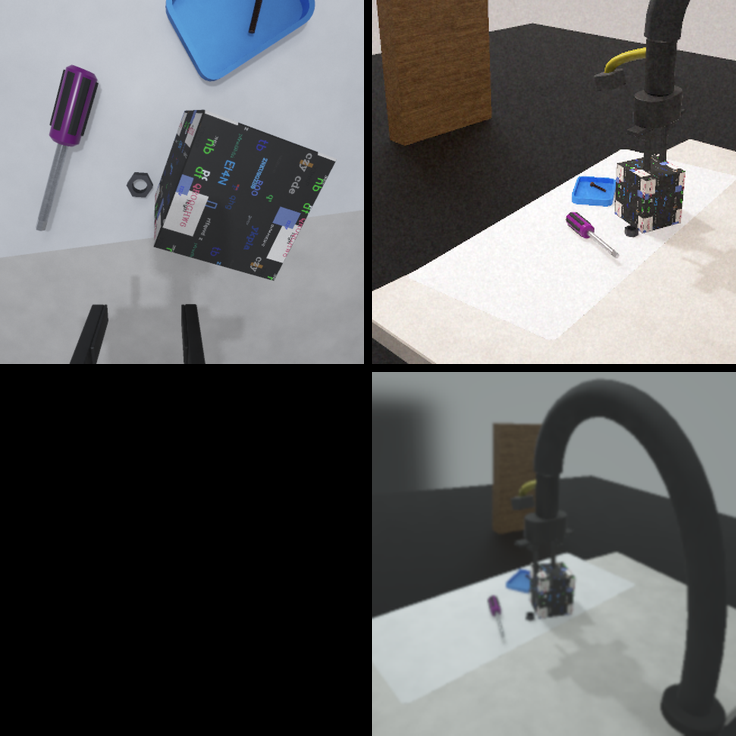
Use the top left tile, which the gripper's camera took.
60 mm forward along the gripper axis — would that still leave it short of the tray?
yes
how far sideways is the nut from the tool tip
Best guess: 16 mm left.
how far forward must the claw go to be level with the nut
Approx. 113 mm.
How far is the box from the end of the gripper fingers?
72 mm in a straight line.
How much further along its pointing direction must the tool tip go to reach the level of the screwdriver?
95 mm in the pointing direction.
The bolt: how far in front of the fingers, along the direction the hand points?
That'd be 115 mm.
